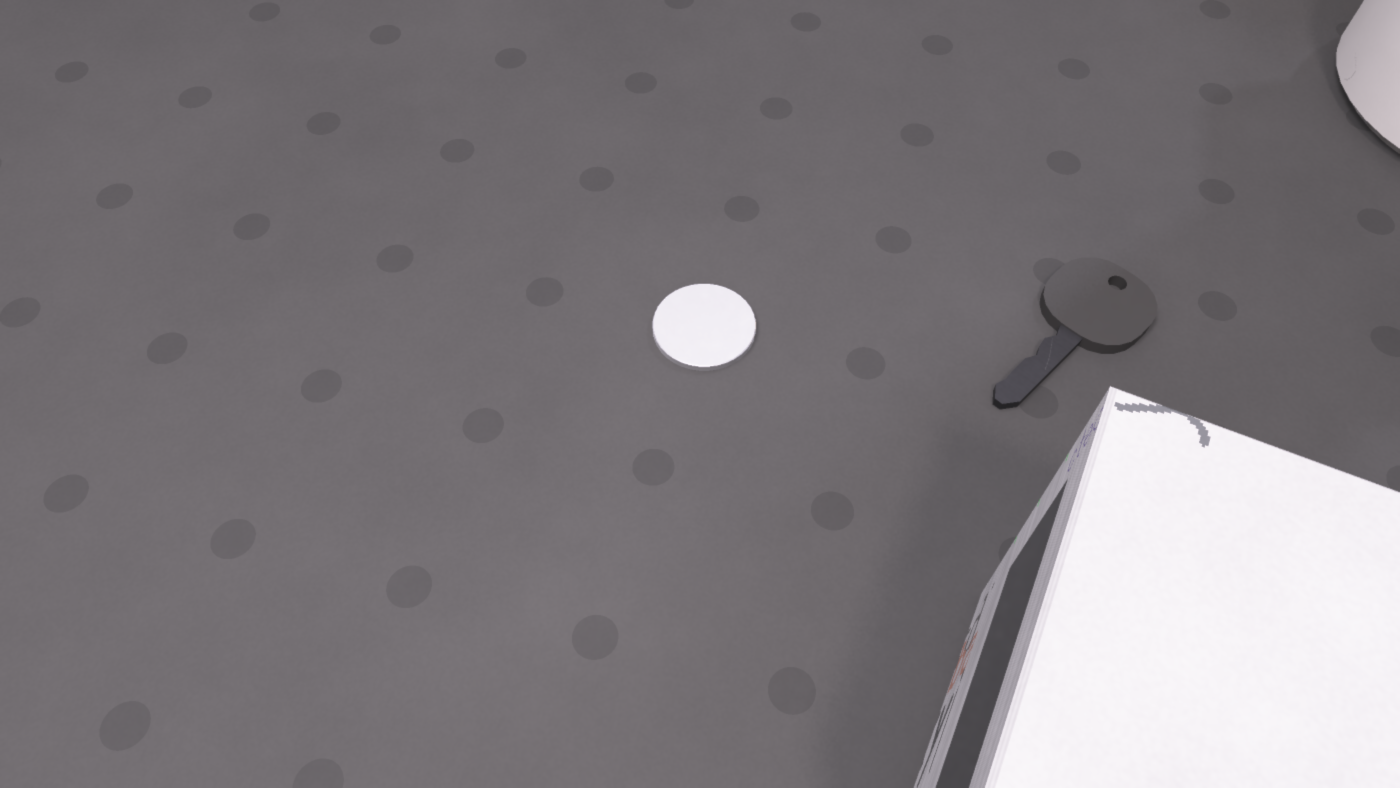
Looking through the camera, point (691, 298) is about 216 mm away.
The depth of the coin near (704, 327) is 212 mm.
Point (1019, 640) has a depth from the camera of 115 mm.
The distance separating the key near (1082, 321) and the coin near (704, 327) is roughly 79 mm.
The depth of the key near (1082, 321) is 211 mm.
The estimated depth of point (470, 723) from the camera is 169 mm.
